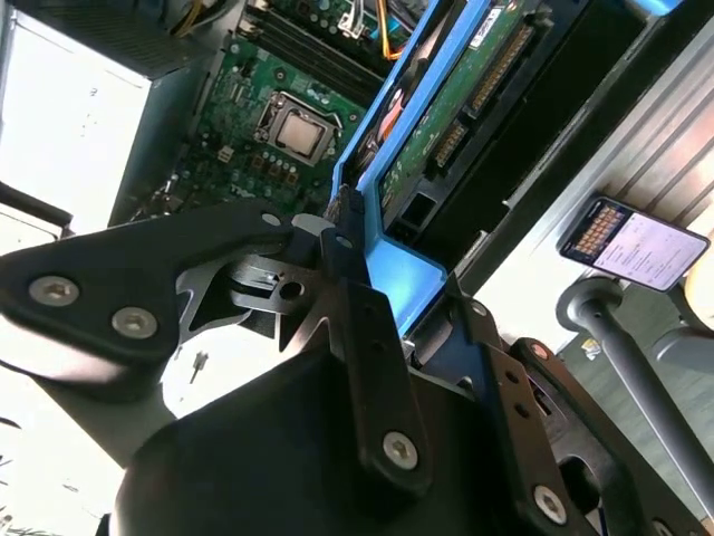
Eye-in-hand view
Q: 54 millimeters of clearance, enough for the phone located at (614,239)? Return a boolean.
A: false
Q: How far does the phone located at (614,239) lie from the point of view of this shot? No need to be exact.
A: Somewhere near 49 centimeters.
